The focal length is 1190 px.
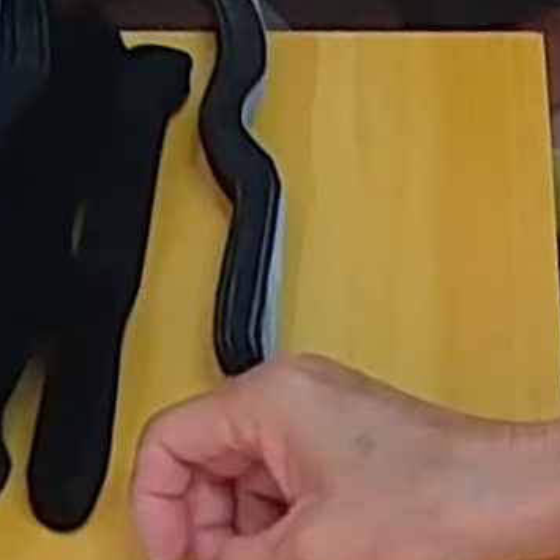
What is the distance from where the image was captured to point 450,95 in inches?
18.37

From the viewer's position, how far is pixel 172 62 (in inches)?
19.09

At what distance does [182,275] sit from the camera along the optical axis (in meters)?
0.442

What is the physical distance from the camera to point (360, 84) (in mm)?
477

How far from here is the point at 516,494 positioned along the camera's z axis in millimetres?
316

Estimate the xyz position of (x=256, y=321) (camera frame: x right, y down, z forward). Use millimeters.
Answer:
(-7, 14, 404)

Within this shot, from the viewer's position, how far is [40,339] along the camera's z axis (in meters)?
0.410

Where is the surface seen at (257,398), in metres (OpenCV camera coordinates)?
(-0.006, 0.033, 0.338)

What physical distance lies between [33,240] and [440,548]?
0.188 metres

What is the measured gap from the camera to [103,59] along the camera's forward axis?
1.541ft

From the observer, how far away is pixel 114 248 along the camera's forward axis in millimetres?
439

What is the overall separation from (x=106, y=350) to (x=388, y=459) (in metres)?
0.133

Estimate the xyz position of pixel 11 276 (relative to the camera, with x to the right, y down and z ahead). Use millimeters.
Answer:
(-89, -1, 414)

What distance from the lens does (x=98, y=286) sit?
0.430 m
